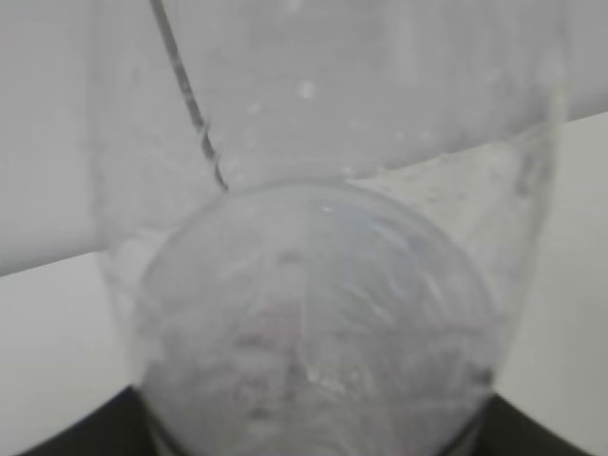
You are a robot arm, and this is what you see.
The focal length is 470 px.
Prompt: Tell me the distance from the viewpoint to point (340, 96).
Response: Roughly 14.1 in from the viewpoint.

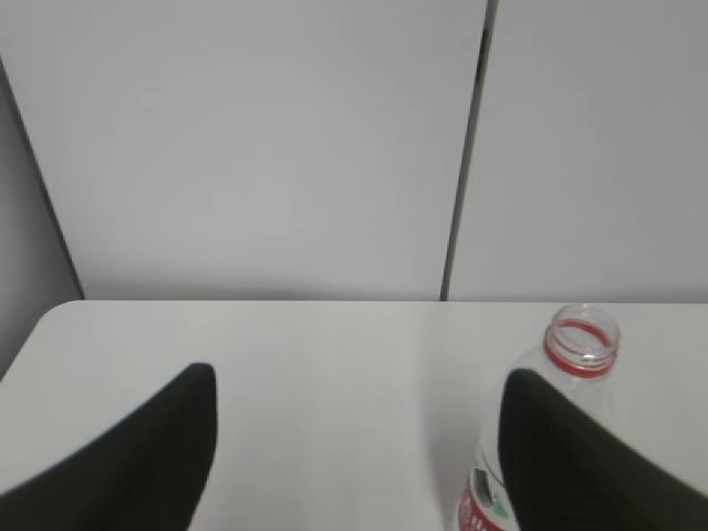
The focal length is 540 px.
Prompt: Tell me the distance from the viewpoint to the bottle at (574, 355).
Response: Roughly 9.3 in from the viewpoint.

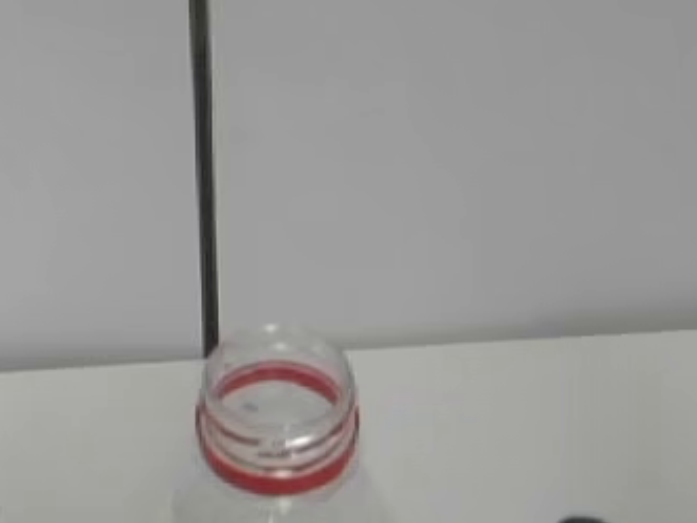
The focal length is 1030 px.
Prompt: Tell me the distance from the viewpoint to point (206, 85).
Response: Roughly 17.0 in from the viewpoint.

